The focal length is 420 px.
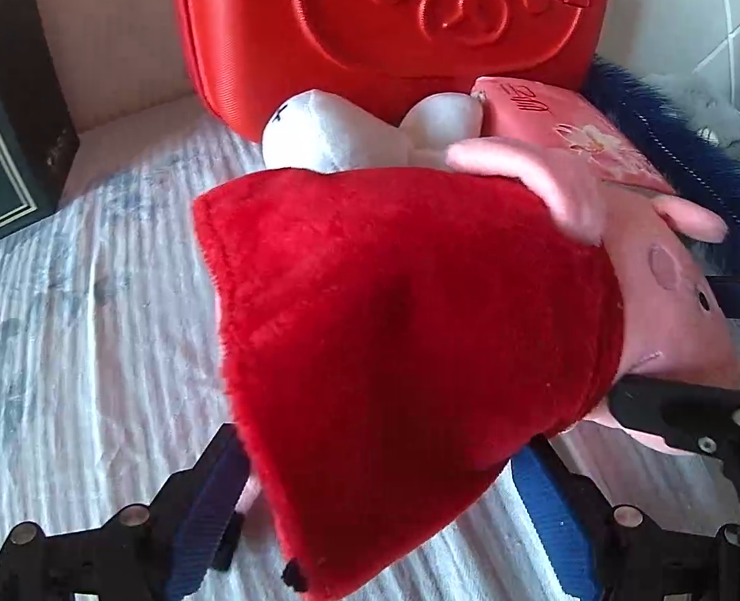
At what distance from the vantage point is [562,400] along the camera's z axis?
0.098m

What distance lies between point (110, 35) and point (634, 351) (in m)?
0.407

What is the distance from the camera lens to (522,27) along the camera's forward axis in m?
0.225

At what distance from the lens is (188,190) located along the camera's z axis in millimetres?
229

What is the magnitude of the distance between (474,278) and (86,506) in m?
0.157

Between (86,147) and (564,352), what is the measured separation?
35.5cm

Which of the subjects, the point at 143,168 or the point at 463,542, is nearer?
the point at 463,542

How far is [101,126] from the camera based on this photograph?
292 millimetres

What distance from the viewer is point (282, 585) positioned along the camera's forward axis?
0.360 feet

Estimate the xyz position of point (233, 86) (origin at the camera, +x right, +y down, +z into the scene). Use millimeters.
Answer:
(-77, -122, 206)

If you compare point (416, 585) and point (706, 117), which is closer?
point (416, 585)

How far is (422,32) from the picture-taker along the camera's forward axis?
21.7cm

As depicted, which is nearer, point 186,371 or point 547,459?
point 547,459

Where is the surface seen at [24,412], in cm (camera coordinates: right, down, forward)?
(-15.6, 4.8, 13.5)

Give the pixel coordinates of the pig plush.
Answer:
[398,337]

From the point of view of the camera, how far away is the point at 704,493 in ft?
0.415

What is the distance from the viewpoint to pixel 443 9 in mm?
207

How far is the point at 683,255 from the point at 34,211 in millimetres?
349
